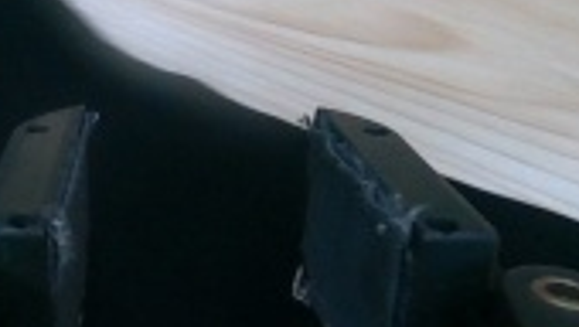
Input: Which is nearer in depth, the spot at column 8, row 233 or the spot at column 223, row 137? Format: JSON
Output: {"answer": "spot at column 8, row 233"}
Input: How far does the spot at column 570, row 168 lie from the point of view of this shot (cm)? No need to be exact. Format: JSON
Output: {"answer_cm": 19}
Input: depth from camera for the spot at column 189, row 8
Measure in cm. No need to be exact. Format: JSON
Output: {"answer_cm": 19}
